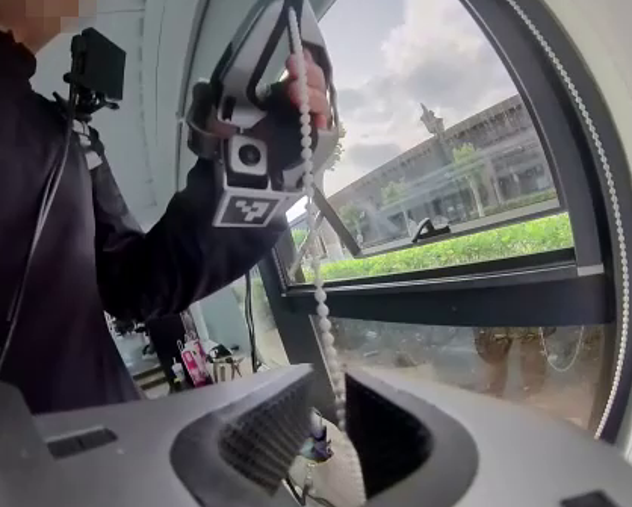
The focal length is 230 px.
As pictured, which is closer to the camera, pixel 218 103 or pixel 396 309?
pixel 218 103

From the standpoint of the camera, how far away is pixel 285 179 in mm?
183

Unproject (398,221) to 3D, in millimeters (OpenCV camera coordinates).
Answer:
(286, -111, 762)

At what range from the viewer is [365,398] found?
8.6 cm

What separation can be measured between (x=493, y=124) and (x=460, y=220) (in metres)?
0.279

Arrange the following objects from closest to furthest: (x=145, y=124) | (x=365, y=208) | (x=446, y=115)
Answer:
(x=446, y=115), (x=365, y=208), (x=145, y=124)

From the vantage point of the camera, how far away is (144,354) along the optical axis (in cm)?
357.5

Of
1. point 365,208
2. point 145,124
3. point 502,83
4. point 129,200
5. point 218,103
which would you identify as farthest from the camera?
point 129,200

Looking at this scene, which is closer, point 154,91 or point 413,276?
point 413,276

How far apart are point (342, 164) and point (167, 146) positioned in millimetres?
2056

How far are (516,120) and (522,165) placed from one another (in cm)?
11.1

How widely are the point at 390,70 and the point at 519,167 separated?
40.7 centimetres

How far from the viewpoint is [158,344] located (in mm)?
2112

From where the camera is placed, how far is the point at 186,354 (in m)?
1.672

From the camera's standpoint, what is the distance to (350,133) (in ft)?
2.257

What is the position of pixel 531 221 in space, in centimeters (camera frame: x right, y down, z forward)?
(55.1, -8.4, 44.8)

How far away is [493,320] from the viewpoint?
28.5 cm

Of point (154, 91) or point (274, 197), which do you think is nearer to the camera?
point (274, 197)

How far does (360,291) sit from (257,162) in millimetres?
392

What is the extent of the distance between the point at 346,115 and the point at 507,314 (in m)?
0.674

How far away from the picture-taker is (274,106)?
6.72 inches

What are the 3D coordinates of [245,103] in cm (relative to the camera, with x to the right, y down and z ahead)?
(-5.8, -12.1, 16.4)

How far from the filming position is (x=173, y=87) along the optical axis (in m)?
1.267
